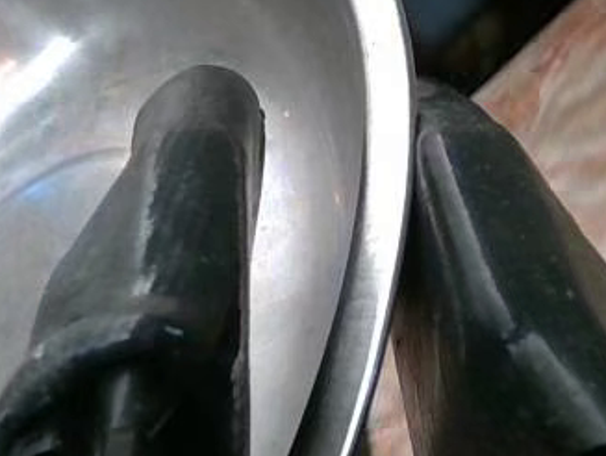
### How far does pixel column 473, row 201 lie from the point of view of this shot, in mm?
Depth: 68 mm.

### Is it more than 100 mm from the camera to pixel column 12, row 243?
Yep.

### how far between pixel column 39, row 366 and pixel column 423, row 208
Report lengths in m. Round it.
About 0.04 m, straight-line.

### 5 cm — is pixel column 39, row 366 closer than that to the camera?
Nope.

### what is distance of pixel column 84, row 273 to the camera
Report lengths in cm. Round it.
It's about 7 cm away.

